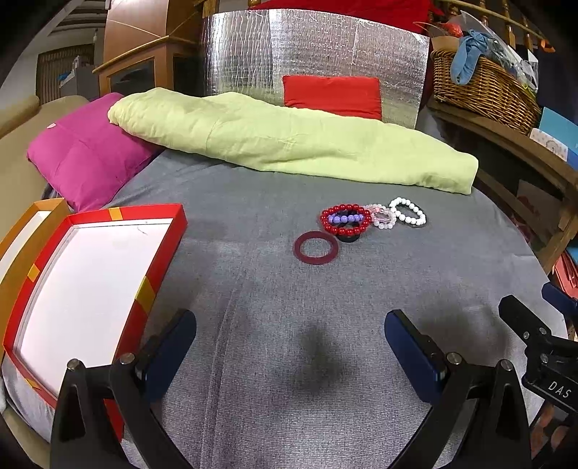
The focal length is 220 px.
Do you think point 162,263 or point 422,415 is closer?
point 422,415

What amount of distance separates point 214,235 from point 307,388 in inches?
7.80

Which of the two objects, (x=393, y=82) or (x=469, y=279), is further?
(x=393, y=82)

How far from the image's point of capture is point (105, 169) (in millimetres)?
312

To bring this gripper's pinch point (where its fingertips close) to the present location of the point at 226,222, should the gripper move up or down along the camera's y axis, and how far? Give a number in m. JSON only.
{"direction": "up", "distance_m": 0.067}

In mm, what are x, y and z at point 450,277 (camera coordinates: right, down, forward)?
(197, 37, 215)

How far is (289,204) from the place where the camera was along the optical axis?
0.32 metres

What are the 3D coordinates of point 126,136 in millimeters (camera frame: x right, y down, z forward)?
(-359, -246, 345)

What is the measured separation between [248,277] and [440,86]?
900 millimetres

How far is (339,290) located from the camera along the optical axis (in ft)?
0.67

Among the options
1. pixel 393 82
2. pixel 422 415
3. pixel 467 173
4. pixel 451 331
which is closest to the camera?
pixel 422 415

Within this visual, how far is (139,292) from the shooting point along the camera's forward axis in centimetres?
14.9

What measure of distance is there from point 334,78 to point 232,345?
0.95 m

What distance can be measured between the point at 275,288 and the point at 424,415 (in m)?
0.18

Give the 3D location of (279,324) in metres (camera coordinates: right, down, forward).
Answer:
(-0.008, 0.063, 0.176)

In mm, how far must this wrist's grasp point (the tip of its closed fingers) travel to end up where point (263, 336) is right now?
55

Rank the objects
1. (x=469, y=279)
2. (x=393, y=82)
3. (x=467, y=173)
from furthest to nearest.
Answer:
(x=393, y=82)
(x=467, y=173)
(x=469, y=279)

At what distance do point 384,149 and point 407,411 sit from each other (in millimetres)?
461

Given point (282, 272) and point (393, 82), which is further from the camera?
point (393, 82)

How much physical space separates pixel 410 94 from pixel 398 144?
584 mm

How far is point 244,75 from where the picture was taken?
728mm

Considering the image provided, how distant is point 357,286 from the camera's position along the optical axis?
8.17 inches

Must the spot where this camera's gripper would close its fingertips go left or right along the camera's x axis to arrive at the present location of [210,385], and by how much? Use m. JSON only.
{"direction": "left", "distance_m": 0.057}

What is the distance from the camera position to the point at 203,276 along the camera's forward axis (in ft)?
0.69

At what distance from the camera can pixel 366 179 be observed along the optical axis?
1.290 feet

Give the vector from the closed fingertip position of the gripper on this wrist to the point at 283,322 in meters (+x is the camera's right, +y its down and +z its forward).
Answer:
(-0.004, 0.028, 0.047)

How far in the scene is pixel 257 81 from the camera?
750mm
